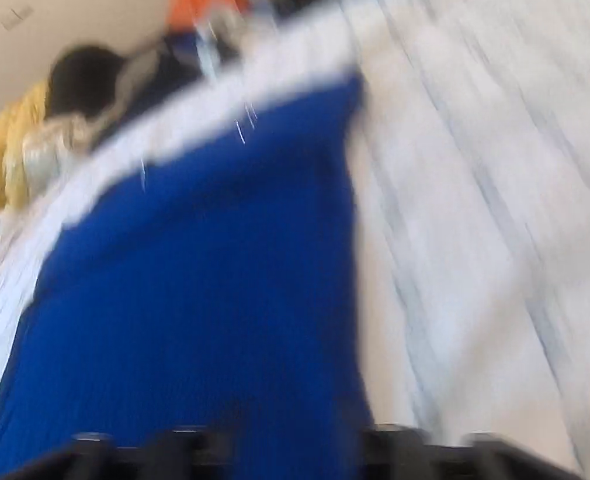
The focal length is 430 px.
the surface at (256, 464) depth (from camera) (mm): 202
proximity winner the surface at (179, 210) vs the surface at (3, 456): surface at (3, 456)
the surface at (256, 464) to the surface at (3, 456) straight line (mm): 294
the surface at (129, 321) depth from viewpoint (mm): 343
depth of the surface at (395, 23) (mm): 580
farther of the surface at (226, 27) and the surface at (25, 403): surface at (226, 27)
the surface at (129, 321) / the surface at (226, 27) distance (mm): 790
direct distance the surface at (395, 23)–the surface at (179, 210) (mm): 415
